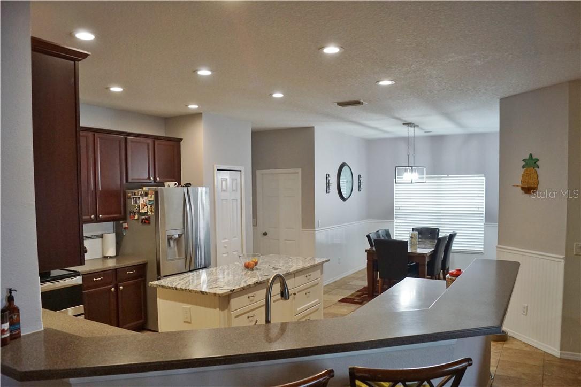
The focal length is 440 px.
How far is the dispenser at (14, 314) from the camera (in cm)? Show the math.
Edges: (12, 288), (16, 339)
Actual size ≈ 23.8 cm
Apparent size = √((16 - 12)² + (339 - 288)²) = 51 px
Distance = focal length × actual size / apparent size = 440 × 23.8 / 51 = 205.3 cm
